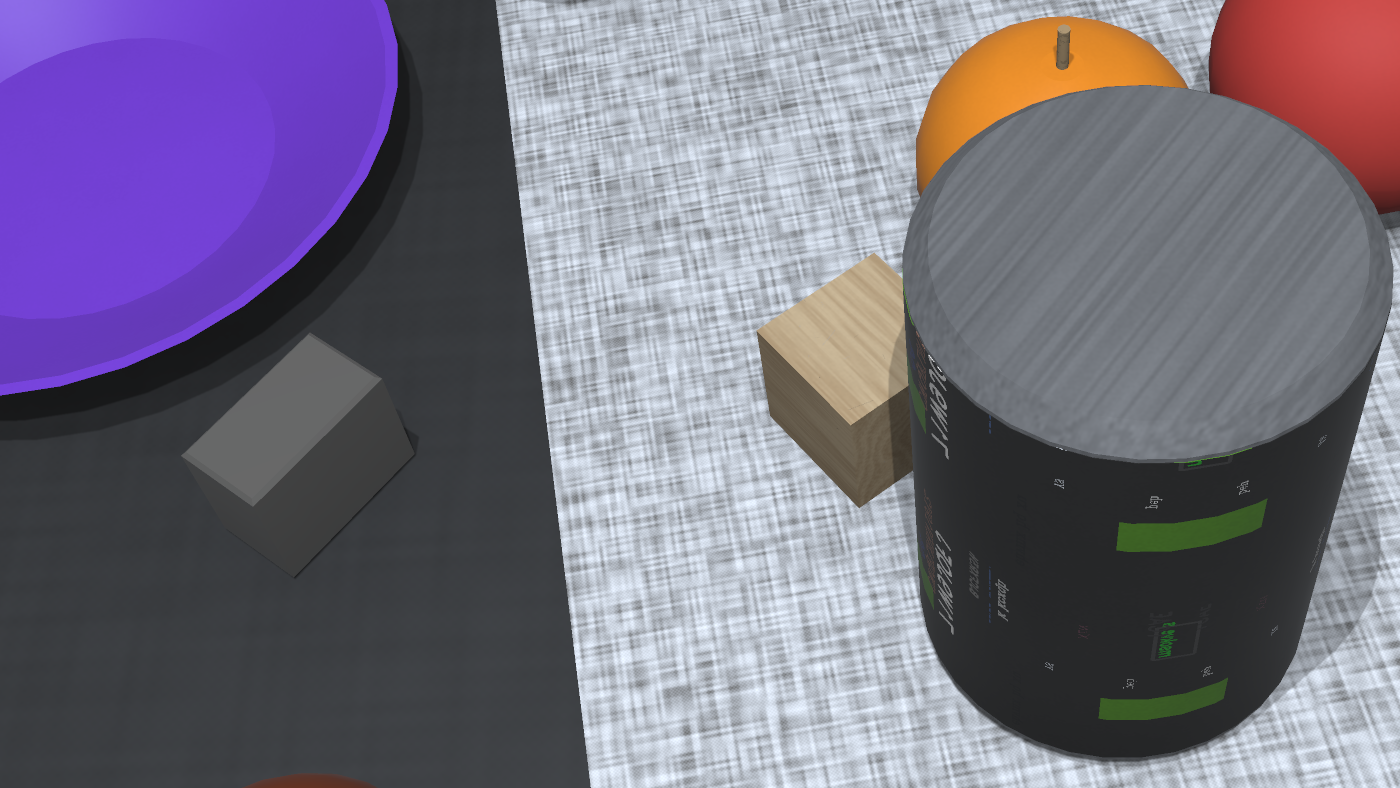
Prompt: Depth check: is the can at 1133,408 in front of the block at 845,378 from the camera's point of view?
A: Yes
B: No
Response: A

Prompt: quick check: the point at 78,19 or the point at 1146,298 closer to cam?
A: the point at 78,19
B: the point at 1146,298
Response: B

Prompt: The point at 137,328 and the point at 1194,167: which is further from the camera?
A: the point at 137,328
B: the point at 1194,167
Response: A

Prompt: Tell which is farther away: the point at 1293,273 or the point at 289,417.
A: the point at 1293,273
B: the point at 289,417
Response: B

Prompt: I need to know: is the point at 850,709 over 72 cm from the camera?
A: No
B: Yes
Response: A

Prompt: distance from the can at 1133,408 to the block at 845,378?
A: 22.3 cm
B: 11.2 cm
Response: B

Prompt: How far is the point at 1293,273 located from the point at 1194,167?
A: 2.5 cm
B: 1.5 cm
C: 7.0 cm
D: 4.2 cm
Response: A

